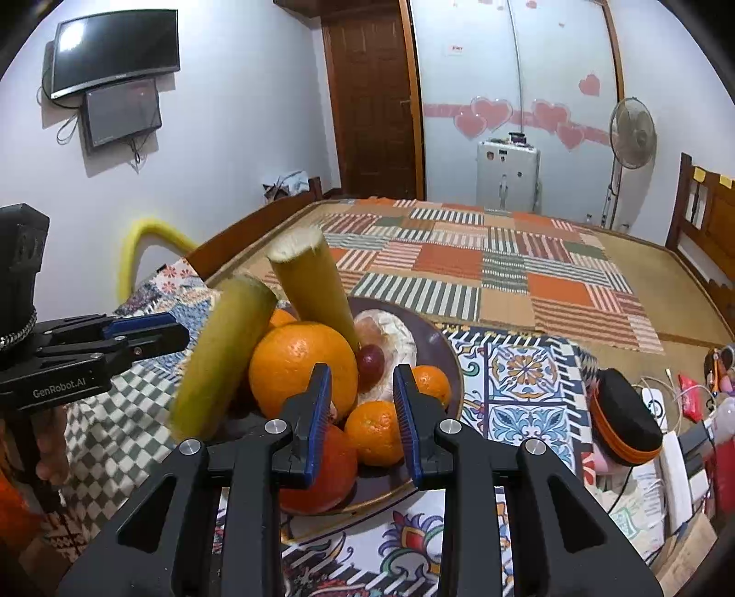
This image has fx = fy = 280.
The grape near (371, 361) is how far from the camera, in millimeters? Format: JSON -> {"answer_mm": 178}
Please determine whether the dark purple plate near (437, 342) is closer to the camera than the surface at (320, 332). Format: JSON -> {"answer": false}
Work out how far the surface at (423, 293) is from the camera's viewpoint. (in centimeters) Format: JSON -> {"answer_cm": 62.1}
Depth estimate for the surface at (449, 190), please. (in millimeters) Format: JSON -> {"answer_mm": 1851}
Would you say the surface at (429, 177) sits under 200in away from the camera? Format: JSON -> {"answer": true}
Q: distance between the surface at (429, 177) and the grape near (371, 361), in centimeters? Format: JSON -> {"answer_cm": 198.8}
